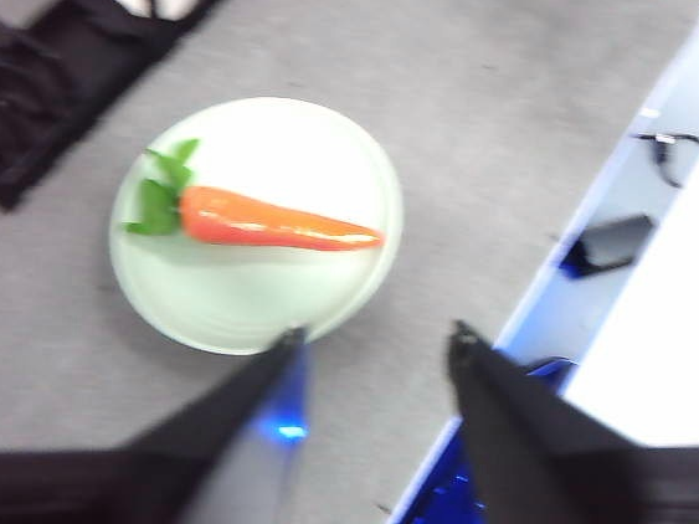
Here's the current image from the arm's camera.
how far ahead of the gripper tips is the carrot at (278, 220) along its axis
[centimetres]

Roughly 26.7 cm ahead of the tips.

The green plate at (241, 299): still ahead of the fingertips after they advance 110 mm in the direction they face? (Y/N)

Y

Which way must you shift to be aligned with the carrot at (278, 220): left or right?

Hmm, left.

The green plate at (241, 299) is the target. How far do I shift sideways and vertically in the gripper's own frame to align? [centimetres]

The gripper should go 9.9 cm to the left and 12.0 cm down.

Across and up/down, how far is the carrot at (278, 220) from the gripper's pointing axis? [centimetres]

In the gripper frame, pointing the fingers straight at the carrot at (278, 220) calls for a shift of 7.2 cm to the left and 6.6 cm down.

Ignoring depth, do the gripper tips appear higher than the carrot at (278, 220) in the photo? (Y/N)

N.

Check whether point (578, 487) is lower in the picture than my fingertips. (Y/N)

Y.

